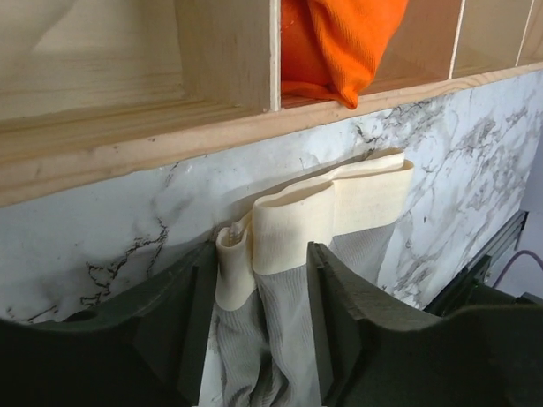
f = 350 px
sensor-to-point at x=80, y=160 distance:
6.3 cm
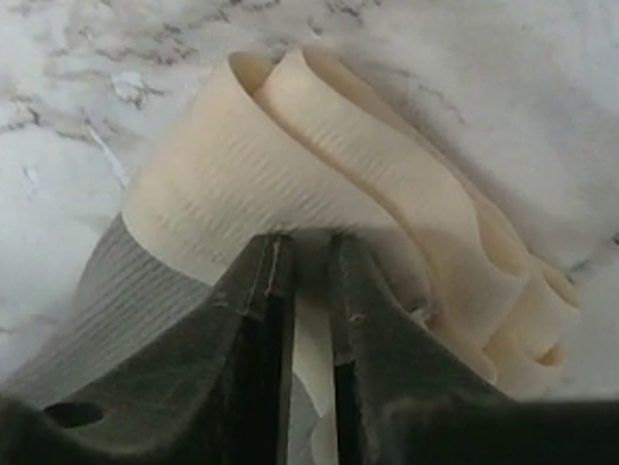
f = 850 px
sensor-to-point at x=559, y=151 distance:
13.9 cm
